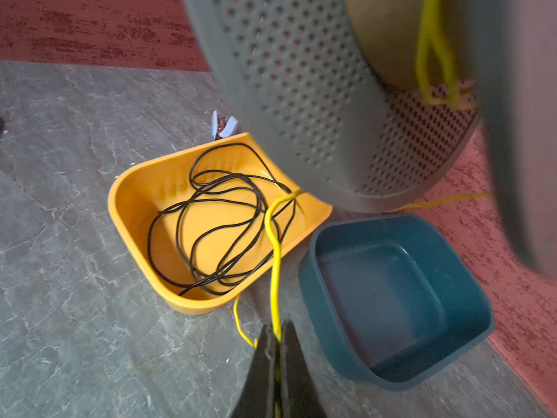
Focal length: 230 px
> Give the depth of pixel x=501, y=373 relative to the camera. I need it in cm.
34.2 cm
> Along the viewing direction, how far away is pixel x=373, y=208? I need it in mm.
115 mm
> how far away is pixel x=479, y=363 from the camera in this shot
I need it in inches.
13.4 in
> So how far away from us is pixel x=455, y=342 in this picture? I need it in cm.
28.2 cm
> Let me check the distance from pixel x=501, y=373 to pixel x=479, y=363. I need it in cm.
3.6 cm
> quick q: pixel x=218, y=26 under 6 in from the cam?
yes
